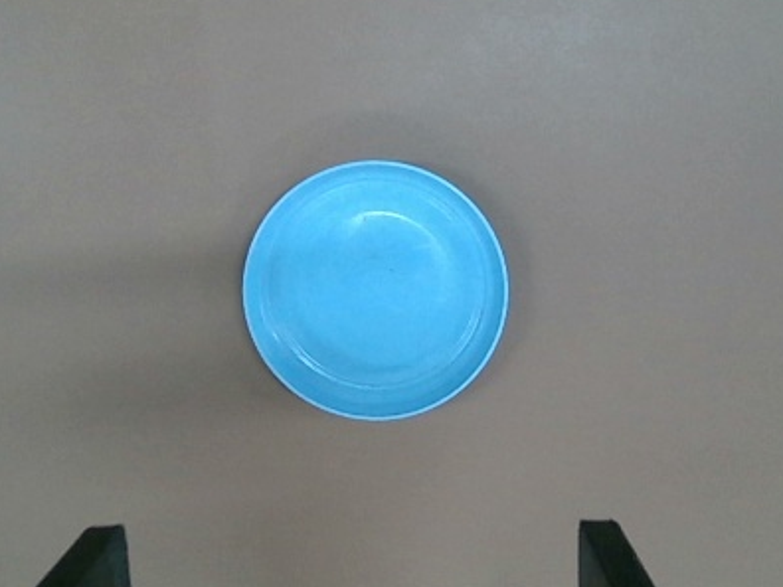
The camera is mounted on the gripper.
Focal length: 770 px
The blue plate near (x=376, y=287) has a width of 19.9 centimeters.
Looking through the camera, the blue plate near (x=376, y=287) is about 59.0 centimeters away.
